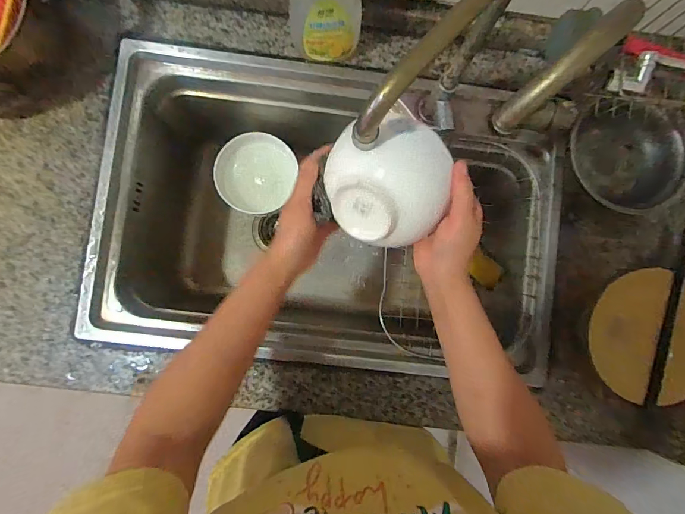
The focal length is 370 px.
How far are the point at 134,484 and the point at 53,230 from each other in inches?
17.49

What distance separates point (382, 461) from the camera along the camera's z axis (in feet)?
1.18

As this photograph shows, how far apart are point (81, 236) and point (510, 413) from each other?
0.60m

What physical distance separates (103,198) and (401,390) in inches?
20.41

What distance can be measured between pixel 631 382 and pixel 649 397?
0.02 m

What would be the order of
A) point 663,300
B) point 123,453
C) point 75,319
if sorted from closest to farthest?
point 123,453 → point 663,300 → point 75,319

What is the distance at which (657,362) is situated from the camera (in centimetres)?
45.7

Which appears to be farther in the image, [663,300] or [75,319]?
[75,319]

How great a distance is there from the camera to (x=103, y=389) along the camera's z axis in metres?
0.54

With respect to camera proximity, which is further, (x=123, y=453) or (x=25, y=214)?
(x=25, y=214)

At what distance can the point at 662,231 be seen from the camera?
0.58 m

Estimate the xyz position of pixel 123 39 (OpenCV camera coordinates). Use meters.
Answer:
(-0.324, -0.323, 0.553)

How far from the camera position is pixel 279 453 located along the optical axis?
441 mm

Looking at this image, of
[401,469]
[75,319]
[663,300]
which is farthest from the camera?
[75,319]

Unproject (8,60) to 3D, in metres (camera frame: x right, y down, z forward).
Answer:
(-0.414, -0.243, 0.462)

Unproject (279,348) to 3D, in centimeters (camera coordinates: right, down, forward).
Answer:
(-9.2, 13.4, 54.3)

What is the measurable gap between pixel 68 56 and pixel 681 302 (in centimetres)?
90.5

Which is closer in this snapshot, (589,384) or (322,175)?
(322,175)

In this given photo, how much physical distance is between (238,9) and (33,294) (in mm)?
520

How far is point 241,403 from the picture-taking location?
1.738 feet

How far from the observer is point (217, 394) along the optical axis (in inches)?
13.71

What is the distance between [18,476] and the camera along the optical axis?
1.45 m

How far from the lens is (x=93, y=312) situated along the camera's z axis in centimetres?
53.6
